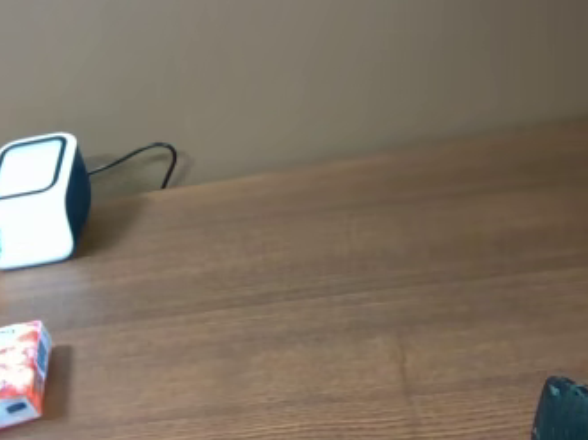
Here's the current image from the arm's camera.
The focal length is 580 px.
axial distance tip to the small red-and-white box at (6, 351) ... 22.8cm
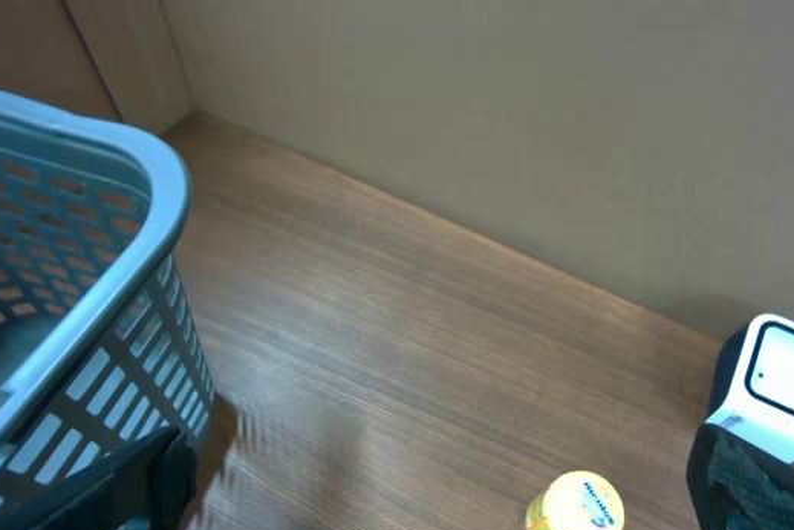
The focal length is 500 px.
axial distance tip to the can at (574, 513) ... 17.7cm
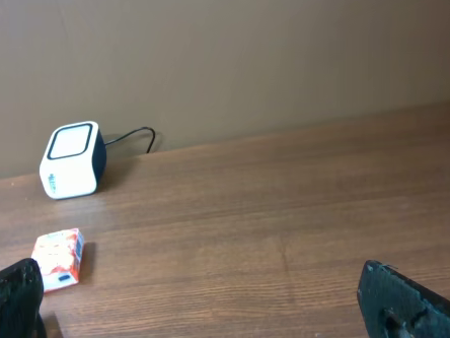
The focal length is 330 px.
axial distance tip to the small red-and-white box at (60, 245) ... 22.9cm
